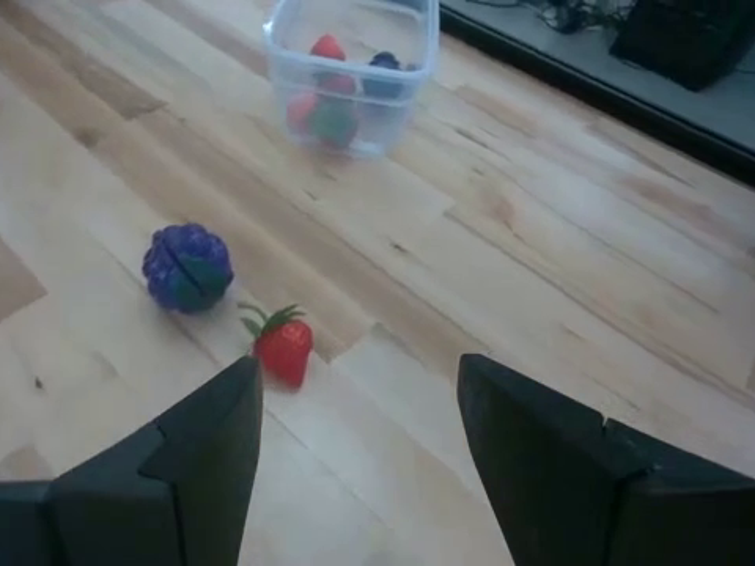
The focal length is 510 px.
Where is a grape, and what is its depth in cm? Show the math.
Position in the image: (187, 266)
Opposite edges: (177, 225), (197, 312)
Size in the image = √((197 - 177)² + (312 - 225)²) = 89 px
Physical size ≈ 5.0 cm
Depth = focal length · physical size / size in the image = 510 · 5.0 / 89 = 28.7 cm
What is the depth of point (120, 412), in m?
0.261
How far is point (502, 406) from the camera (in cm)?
8.5
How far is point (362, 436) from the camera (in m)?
0.268
